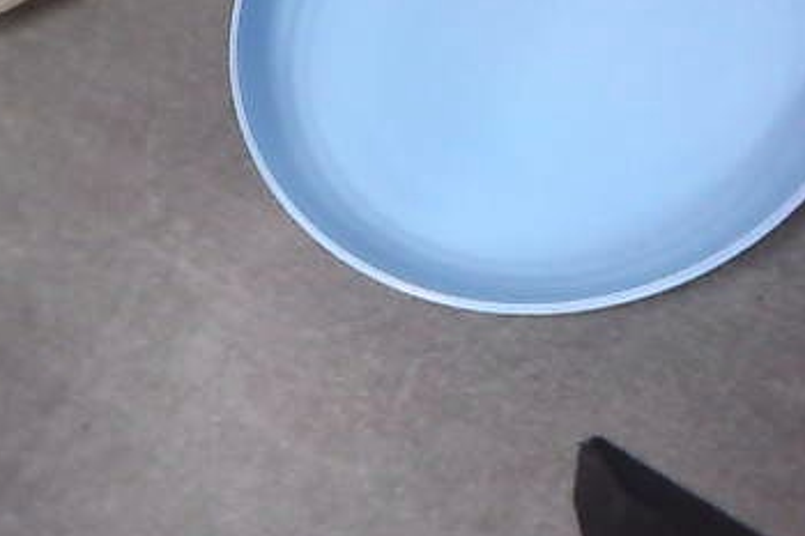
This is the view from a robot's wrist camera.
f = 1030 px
**Question:** In the camera image, which side of the gripper is the blue plate at (x=564, y=21) on: left or right?
**Answer:** right

**Question:** If the gripper has to avoid the blue plate at (x=564, y=21), which way should it move vertically in the image, up or down?
**Answer:** down

